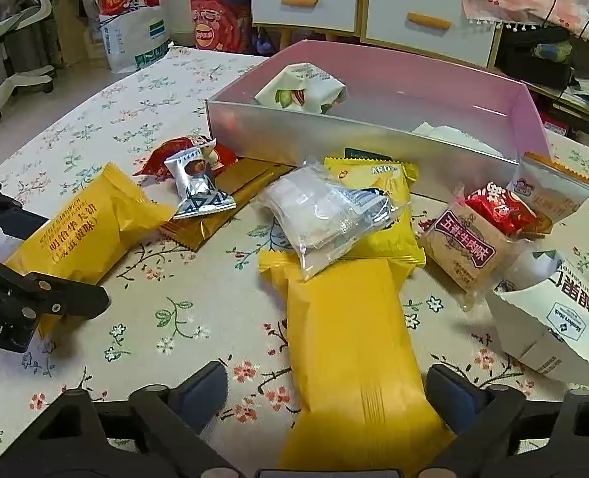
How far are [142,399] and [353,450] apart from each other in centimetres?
6.0

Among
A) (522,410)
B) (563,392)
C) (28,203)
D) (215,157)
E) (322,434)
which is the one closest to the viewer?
(522,410)

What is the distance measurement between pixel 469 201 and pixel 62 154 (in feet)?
1.240

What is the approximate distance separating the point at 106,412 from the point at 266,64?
325 mm

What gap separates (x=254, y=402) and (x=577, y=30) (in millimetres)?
1049

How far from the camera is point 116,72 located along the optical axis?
1515 mm

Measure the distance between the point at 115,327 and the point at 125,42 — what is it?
1.655 m

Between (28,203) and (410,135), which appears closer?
(410,135)

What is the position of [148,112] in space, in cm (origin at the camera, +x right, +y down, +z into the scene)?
(-16.3, -14.2, 37.5)

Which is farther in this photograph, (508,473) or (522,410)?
(522,410)

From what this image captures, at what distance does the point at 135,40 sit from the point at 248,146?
1.549 meters

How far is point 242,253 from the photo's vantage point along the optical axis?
21.6cm

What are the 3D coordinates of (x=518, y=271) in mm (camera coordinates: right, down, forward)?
(114, 14, 165)

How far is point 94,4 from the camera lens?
52.02 inches

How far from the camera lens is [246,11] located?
1211 mm

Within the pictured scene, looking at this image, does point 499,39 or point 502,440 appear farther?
point 499,39

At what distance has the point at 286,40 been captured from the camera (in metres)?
1.138

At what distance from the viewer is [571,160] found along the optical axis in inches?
11.55

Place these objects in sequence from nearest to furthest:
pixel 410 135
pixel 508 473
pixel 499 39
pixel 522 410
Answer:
pixel 508 473, pixel 522 410, pixel 410 135, pixel 499 39

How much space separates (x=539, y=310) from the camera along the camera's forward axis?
13.1cm

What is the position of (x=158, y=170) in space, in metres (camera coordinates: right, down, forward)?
(-0.102, -0.053, 0.263)

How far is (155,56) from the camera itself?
4.927ft

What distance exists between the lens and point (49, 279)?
0.151m
